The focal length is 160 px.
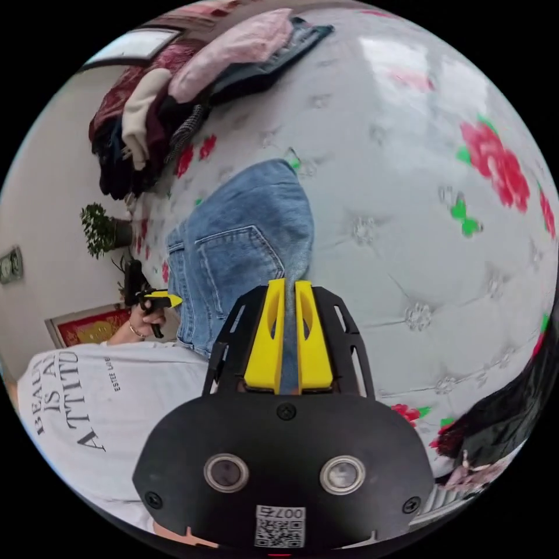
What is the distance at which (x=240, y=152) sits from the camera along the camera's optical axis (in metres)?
0.249

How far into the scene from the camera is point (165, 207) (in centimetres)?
47.6

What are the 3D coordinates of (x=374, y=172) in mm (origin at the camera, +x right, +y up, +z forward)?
(107, 127, 140)

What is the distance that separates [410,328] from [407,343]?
19 mm

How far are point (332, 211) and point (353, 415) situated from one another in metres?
0.190

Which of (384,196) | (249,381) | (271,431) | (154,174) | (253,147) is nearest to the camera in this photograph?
(271,431)

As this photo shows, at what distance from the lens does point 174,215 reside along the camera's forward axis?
424 millimetres

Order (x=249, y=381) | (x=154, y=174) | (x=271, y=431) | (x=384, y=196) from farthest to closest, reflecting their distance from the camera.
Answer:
(x=154, y=174) > (x=384, y=196) > (x=249, y=381) > (x=271, y=431)

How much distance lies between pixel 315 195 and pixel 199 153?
395 mm

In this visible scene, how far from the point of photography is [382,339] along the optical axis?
158 millimetres

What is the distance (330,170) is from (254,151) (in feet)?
0.506

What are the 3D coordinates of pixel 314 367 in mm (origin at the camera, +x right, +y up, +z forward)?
(15, -35, 63)

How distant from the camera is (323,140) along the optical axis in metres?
0.165

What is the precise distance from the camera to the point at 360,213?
0.157 metres

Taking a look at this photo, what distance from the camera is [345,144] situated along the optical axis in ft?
0.495

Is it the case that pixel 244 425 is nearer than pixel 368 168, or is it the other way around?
pixel 244 425

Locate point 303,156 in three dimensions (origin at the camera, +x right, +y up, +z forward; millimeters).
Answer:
(33, 179, 185)

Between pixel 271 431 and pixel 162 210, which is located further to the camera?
pixel 162 210

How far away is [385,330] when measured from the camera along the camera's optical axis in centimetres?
15.6

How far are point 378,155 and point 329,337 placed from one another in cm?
20.5

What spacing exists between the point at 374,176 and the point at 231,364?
215 mm

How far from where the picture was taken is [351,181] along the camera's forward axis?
15.7 centimetres
